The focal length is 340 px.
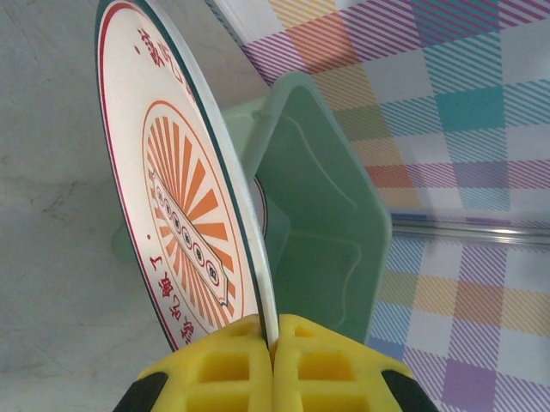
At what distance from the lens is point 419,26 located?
1.396 ft

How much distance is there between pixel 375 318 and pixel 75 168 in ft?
2.432

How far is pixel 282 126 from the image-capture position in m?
0.414

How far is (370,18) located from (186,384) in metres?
0.493

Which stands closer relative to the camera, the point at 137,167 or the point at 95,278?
the point at 137,167

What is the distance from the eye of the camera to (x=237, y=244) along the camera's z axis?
119 mm

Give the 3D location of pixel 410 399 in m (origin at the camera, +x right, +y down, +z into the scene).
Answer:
(0.023, 0.031, 0.054)

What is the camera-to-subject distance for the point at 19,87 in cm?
31.0

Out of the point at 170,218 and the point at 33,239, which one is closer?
the point at 170,218

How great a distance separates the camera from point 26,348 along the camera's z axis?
1.056 feet

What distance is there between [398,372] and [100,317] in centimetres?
39.3

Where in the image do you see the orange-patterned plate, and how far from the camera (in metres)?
(181, 215), 0.154 metres

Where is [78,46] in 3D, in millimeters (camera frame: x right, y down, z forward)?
(-200, -168, 348)

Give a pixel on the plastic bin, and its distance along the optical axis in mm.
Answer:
(331,223), 599 mm

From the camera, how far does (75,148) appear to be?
1.148 ft

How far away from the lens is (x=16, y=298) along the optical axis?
1.034 ft

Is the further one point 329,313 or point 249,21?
point 329,313

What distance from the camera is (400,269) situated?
2.826ft

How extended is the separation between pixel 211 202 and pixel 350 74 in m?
0.478
